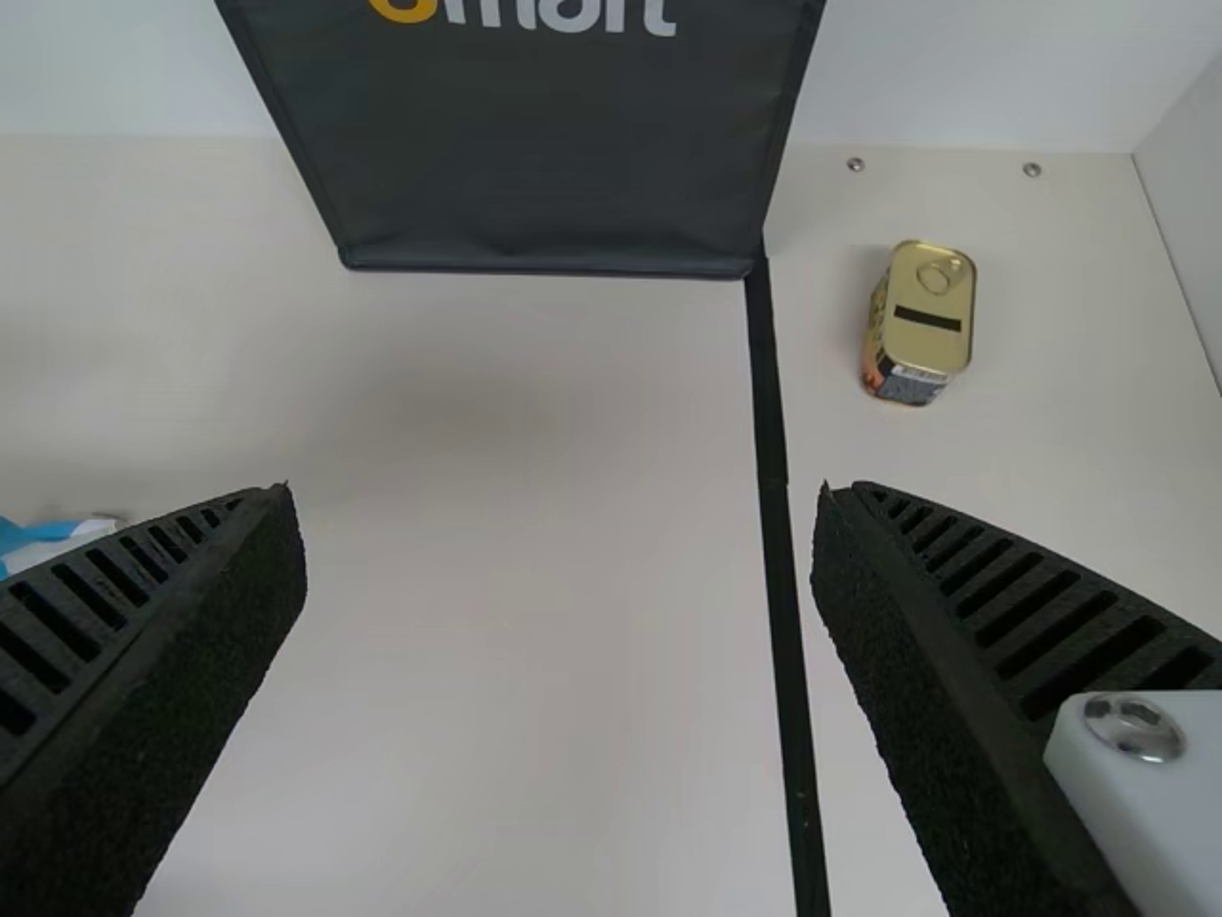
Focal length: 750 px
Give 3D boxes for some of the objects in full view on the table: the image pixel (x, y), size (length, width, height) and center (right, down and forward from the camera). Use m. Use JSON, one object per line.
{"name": "gold tin can", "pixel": [921, 325], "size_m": [0.102, 0.061, 0.051], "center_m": [0.197, -0.084, 0.494]}

